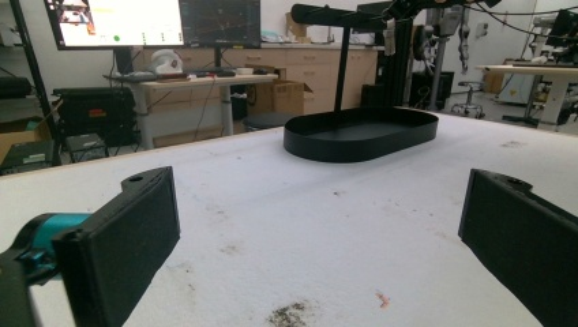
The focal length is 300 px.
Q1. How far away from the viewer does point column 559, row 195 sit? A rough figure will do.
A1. 30 centimeters

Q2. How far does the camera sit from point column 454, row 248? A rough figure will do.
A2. 22 centimeters

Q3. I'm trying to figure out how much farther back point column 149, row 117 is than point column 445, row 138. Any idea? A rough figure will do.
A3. 118 centimeters

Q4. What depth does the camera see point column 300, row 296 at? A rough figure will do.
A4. 17 centimeters

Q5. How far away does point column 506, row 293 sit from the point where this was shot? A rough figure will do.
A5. 18 centimeters

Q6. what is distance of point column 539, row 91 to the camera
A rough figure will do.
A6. 302 centimeters

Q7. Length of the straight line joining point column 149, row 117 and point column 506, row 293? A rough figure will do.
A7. 180 centimeters

